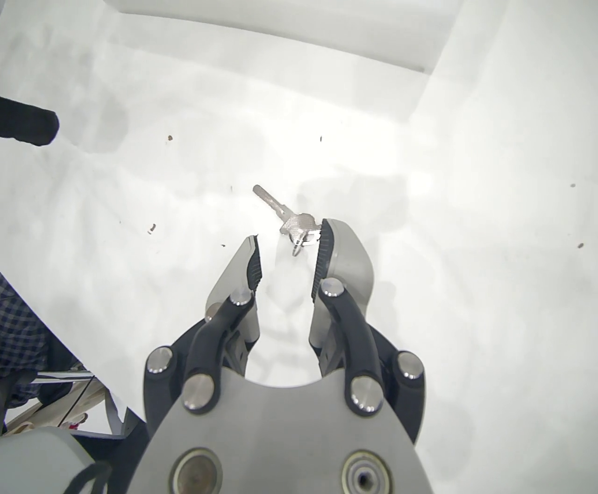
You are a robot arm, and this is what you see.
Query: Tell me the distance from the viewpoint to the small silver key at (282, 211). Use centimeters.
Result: 16.9 cm
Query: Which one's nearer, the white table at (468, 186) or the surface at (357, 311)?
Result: The surface at (357, 311)
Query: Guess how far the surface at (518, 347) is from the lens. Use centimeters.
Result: 13.0 cm
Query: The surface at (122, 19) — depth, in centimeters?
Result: 19.9 cm
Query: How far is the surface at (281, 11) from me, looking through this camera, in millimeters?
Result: 133 mm
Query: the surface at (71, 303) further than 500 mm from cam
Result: No
